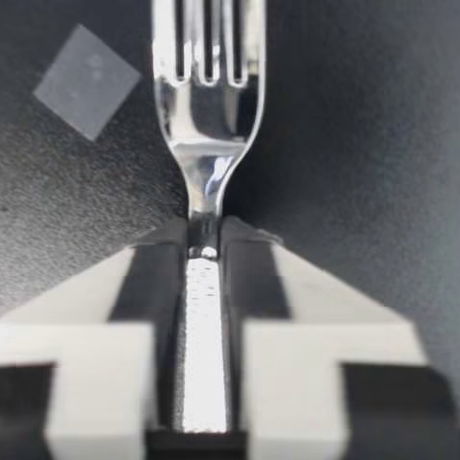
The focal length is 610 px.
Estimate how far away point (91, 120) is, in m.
0.153
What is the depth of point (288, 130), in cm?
15.0
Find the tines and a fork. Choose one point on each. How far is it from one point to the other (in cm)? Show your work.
Tines: pixel (189, 38), depth ≈ 12.6 cm
Fork: pixel (205, 106), depth ≈ 13.0 cm
Offset in the image plane ≈ 1.4 cm
Depth offset = 13.0 − 12.6 = 0.4 cm
Straight-line distance = √(offset in the image plane² + depth offset²) = √(1.4² + 0.4²) = 1.5 cm
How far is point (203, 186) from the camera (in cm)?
13.8
